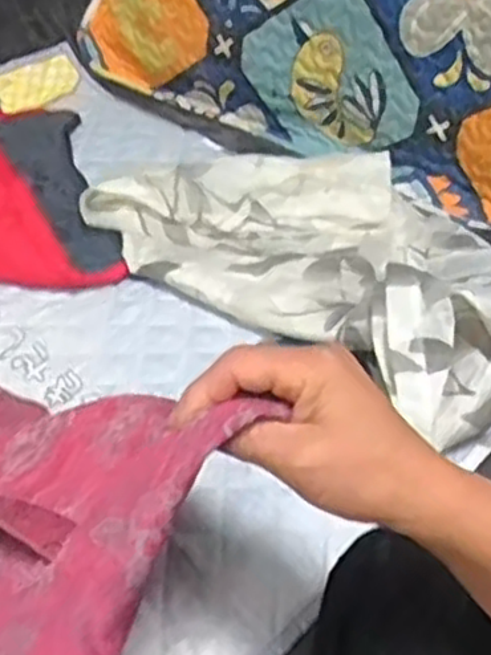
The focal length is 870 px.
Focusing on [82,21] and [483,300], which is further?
[82,21]

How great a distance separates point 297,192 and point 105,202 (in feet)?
0.648

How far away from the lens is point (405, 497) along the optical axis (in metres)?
0.404

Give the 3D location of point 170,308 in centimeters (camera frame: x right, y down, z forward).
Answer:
(-6.8, -1.9, 81.5)

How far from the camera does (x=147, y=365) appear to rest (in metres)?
0.756

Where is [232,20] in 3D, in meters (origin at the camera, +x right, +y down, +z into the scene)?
(-0.016, -0.405, 1.134)

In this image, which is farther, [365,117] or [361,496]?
[365,117]

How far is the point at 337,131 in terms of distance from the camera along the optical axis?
1098 mm

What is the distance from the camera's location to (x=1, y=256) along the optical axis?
0.846 meters

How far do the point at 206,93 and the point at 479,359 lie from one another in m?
0.669

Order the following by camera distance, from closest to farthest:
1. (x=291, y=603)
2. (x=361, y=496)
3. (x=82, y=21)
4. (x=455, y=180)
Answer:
1. (x=361, y=496)
2. (x=291, y=603)
3. (x=455, y=180)
4. (x=82, y=21)

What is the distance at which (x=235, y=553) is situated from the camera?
24.15 inches

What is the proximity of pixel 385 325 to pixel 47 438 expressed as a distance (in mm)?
280

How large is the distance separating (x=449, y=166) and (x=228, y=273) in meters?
0.340

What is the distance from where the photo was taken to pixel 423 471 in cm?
41.0

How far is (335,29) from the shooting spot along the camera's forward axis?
1.036 m

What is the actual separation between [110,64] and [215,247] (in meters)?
0.544

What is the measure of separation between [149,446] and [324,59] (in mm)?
737

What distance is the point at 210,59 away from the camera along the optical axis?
1179mm

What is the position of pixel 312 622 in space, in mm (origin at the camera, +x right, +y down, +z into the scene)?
(45, 193, 582)

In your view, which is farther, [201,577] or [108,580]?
[201,577]

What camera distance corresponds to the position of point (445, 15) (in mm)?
941

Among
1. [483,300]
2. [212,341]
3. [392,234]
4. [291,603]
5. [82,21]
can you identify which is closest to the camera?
[291,603]
